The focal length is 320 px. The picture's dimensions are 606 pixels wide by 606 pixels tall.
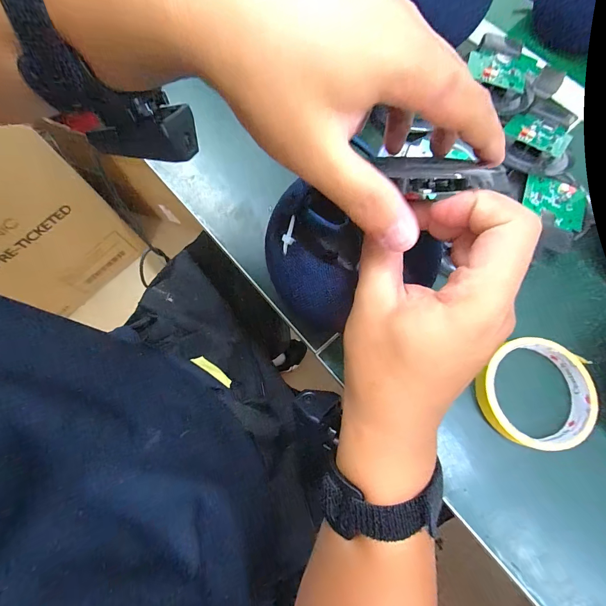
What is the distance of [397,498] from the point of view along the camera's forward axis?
0.17m

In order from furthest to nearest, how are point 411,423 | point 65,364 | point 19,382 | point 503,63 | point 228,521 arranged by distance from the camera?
point 503,63 → point 228,521 → point 65,364 → point 19,382 → point 411,423

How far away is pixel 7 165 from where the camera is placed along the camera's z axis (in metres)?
0.75

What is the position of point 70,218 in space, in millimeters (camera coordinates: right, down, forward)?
(-637, -231, 874)

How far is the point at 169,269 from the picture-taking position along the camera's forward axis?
1.552 feet

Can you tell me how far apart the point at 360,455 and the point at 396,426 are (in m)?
0.03

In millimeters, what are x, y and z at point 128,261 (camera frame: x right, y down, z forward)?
(-606, -144, 1109)

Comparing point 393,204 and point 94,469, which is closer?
point 393,204

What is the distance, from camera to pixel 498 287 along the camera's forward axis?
0.13m

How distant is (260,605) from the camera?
0.828 ft

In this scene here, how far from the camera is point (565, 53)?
1.237 ft

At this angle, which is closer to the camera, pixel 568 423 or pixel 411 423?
pixel 411 423

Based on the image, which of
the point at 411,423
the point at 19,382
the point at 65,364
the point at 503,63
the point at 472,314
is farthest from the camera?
the point at 503,63

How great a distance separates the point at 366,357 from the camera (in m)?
0.17

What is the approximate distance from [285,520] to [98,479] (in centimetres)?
18.3

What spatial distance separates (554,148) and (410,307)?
0.971 ft

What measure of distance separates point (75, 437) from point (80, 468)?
2.3 cm

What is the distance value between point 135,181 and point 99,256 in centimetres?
25.9

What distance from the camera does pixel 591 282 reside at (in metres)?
0.30

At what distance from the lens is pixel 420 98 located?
0.475 feet

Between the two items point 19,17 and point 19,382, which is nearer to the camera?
point 19,17

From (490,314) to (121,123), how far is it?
24.2cm

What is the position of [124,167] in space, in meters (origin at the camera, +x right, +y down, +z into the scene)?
(-0.526, -0.400, 0.942)
